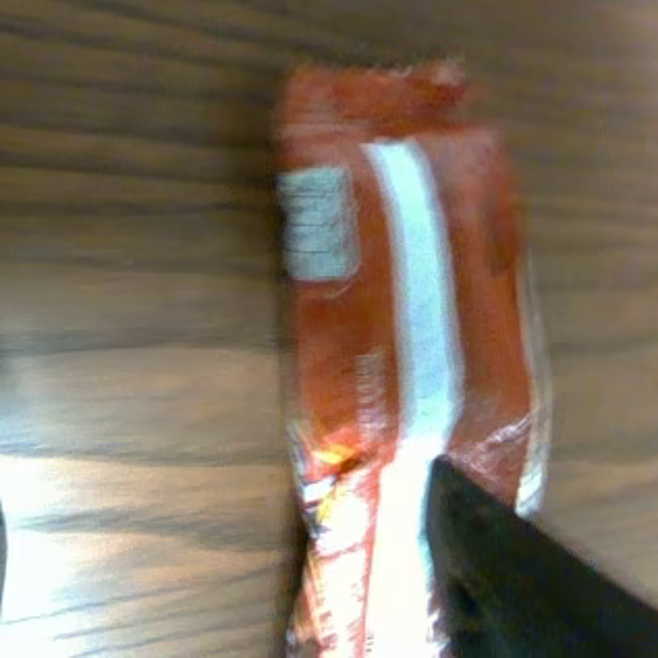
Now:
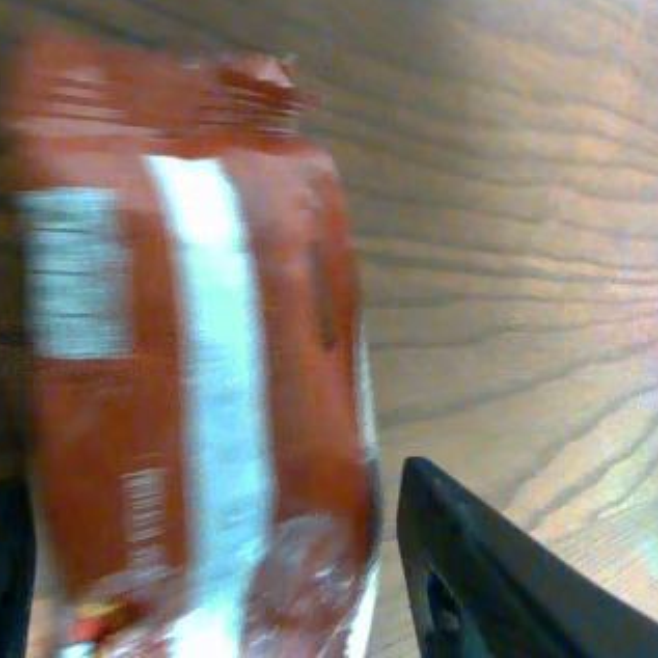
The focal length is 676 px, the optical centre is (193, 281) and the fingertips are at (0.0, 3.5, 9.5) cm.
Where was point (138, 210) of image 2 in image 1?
[357, 181]
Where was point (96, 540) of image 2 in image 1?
[335, 402]
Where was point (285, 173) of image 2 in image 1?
[458, 149]
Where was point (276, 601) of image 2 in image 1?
[467, 450]
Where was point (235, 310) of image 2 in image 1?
[426, 247]
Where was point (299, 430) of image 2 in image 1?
[477, 334]
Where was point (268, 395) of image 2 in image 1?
[453, 307]
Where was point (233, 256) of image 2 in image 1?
[424, 209]
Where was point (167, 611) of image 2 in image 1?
[384, 454]
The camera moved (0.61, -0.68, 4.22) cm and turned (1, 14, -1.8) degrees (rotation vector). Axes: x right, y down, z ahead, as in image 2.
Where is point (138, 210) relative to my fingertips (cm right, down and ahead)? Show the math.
Same point in image 1: (357, 181)
Lens distortion: small
Corrected for the turn = (357, 181) rotated by (-1, -14, 1.8) degrees = (191, 198)
Shift in x = 191 - 138 = 53 px
Pixels from centre = 191 - 193 = -2 px
Depth = (focal length × move right - pixels from centre × move ahead) / shift = (676 × 0.61 - (-2) × 4.22) / 53 = (412.36 - (-8.44)) / 53 = 420.8 / 53 = 7.9 cm
Right of the camera = (x - centre x) × depth / focal length = (138 - 193) × 7.9 / 676 = -0.6 cm
Down from the camera = (y - centre y) × depth / focal length = (210 - 281) × 7.9 / 676 = -0.8 cm
From the fingertips = (right, down, depth) - fingertips = (-0.6, -0.8, 7.9) - (0.0, 3.5, 9.5) = (-0.6, -4.3, -1.6) cm
Between the fingers? no
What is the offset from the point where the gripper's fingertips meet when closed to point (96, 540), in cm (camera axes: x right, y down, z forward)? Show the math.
Same point in image 1: (335, 402)
Lens distortion: small
Corrected for the turn = (335, 402) rotated by (-1, -14, 1.8) degrees = (164, 413)
Shift in y = 413 - 540 = -127 px
Pixels from centre = 413 - 281 = 132 px
Depth = (focal length × move down - pixels from centre × move ahead) / shift = (676 × (-0.68) - 132 × 4.22) / (-127) = (-459.68 - 557.04) / (-127) = -1016.72 / (-127) = 8.0 cm
Right of the camera = (x - centre x) × depth / focal length = (96 - 193) × 8.0 / 676 = -1.1 cm
Down from the camera = (y - centre y) × depth / focal length = (540 - 281) × 8.0 / 676 = 3.1 cm
From the fingertips = (right, down, depth) - fingertips = (-1.1, 3.1, 8.0) - (0.0, 3.5, 9.5) = (-1.1, -0.4, -1.5) cm
Between the fingers? yes
